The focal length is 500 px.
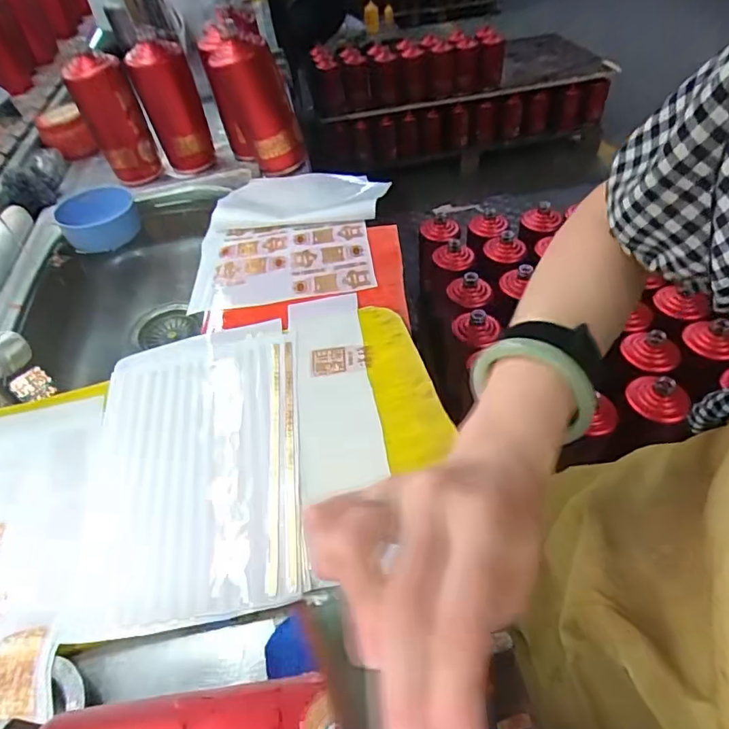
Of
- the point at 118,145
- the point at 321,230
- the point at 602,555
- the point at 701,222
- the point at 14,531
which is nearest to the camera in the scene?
the point at 701,222

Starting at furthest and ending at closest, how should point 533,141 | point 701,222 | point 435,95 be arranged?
point 533,141 → point 435,95 → point 701,222

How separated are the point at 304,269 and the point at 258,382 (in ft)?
0.595

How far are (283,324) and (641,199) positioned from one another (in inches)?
13.50

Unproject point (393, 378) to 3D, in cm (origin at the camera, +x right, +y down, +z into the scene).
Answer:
(2.6, 1.2, 44.1)

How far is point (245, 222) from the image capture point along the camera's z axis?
26.29 inches

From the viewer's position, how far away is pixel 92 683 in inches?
12.62

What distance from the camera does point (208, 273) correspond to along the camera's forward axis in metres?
0.624

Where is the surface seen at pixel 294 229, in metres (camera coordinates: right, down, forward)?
(-0.091, -0.175, 0.649)

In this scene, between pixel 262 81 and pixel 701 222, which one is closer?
pixel 701 222

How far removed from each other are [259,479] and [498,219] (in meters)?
0.817

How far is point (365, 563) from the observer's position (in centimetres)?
17.7

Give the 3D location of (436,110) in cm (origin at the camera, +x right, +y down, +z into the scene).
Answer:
(31.0, -109.8, 215.9)

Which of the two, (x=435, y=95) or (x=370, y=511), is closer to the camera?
(x=370, y=511)

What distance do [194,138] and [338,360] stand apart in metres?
0.538

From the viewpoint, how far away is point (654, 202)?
262mm

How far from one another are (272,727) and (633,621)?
192 millimetres

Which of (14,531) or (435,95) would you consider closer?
(14,531)

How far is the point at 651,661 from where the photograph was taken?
9.54 inches

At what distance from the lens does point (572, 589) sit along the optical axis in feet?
1.007

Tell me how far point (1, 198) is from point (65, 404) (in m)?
0.481

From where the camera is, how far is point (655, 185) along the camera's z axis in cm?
25.6

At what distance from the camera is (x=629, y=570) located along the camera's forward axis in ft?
0.983
